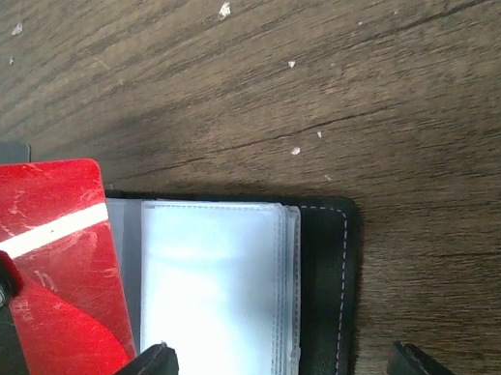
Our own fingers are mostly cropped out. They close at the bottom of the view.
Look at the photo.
According to the camera on the gripper, do we move up or down to point at the black cover at [331, 219]?
[1] up
[2] down
=> [1] up
would 6.1 cm of forward travel leave the gripper short of the black cover at [331, 219]
[1] No
[2] Yes
=> [1] No
Must the end effector translate rightward to align with the black cover at [331, 219]?
[1] Yes
[2] No
=> [1] Yes
